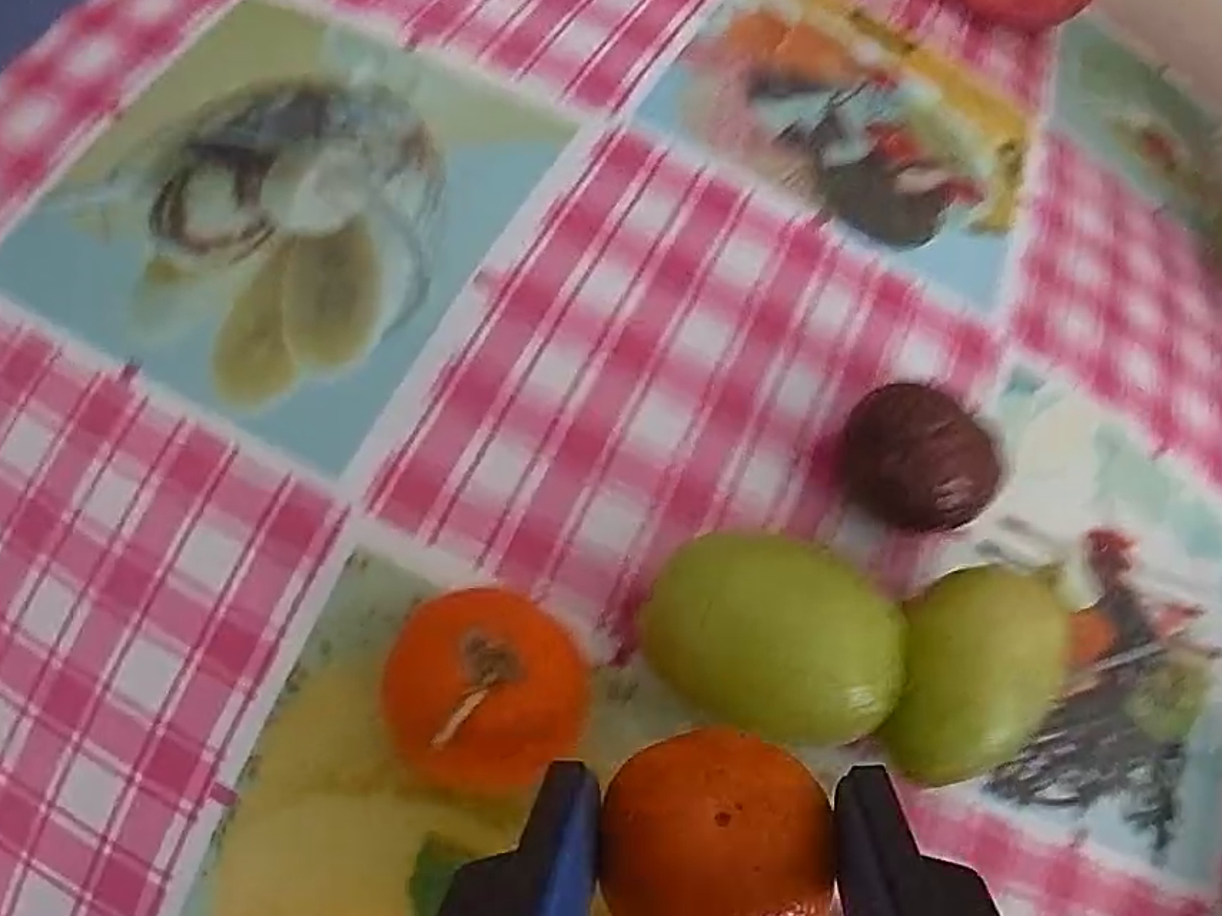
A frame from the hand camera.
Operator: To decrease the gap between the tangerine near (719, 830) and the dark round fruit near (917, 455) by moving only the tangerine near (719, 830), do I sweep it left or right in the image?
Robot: Right.
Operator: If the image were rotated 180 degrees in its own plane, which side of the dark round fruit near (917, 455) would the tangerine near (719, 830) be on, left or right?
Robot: Right.
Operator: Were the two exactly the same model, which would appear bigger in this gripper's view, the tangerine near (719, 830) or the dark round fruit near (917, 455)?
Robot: The tangerine.
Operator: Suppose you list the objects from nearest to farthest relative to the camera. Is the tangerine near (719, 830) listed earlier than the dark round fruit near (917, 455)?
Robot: Yes.
